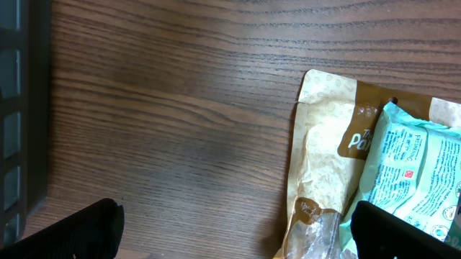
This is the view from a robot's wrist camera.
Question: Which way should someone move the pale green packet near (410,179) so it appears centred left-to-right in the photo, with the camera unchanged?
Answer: left

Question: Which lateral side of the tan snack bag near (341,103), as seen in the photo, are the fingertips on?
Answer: left

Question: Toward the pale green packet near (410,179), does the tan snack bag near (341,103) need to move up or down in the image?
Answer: down

